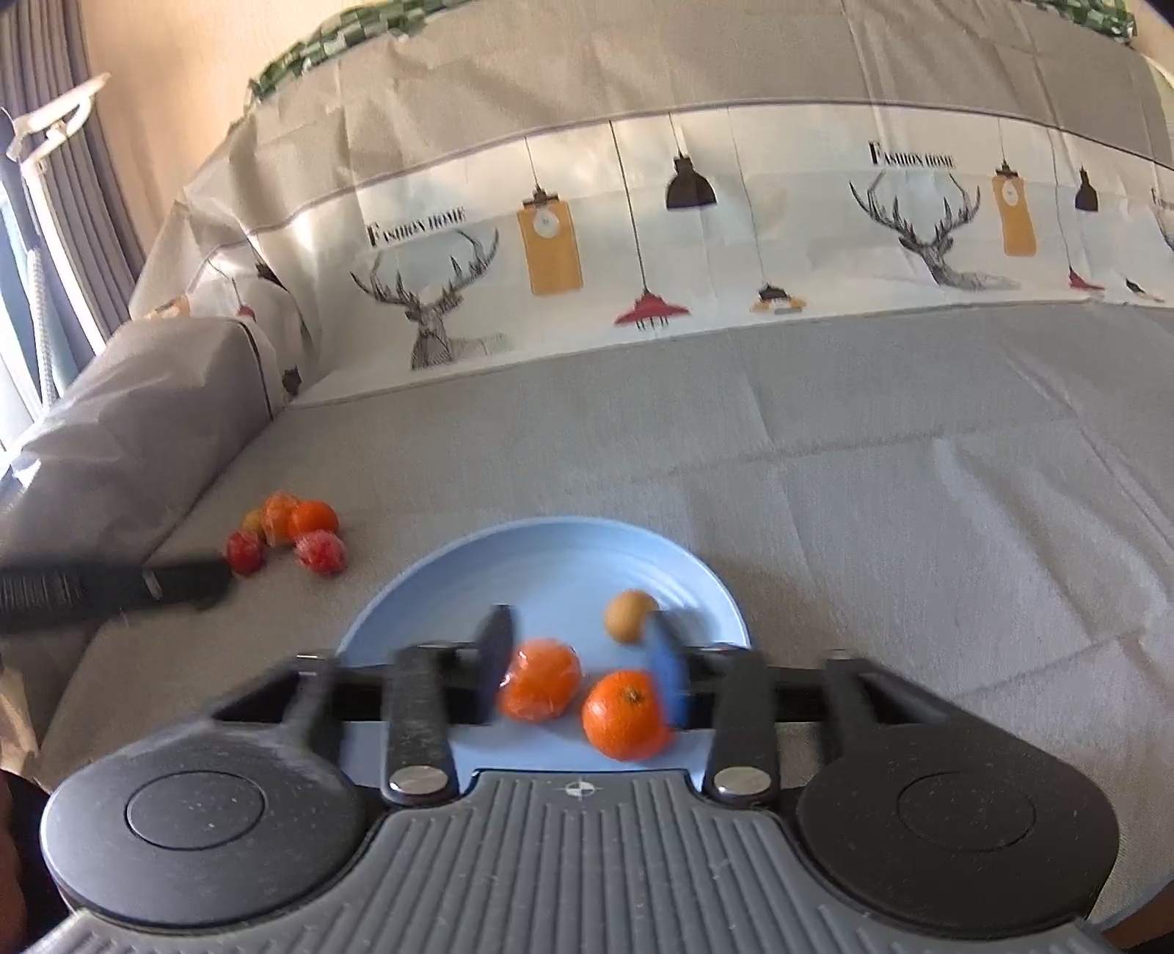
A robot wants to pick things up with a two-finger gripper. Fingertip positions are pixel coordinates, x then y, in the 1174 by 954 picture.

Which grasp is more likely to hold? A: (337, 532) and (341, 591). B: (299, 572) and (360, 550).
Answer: B

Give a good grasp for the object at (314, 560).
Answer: [[288, 588], [370, 536]]

